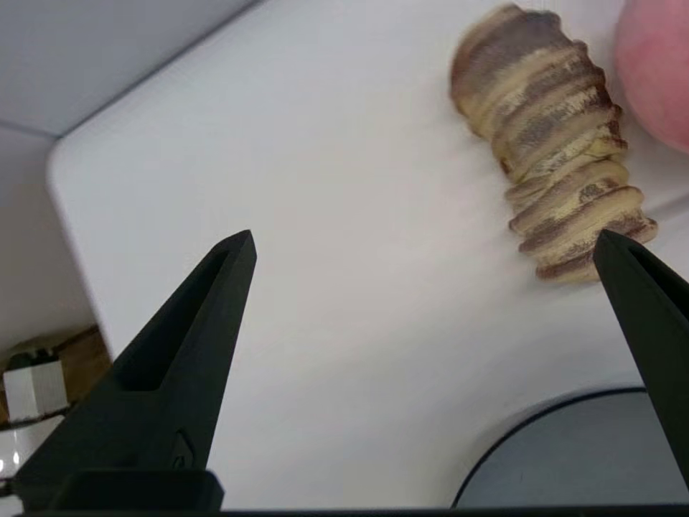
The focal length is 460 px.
How far is the surface at x=562, y=76 from where the picture was taken? In metres, please.

Maybe 0.213 meters.

How far is the surface at x=671, y=126 from where the picture was taken? In metres, please.

Maybe 0.172 meters.

How far is the surface at x=10, y=362 from where the picture was taken? In metres, please.

Maybe 1.137 meters.

How far is the surface at x=612, y=446 from where the picture was taken? In metres, please.

Maybe 0.227 meters.

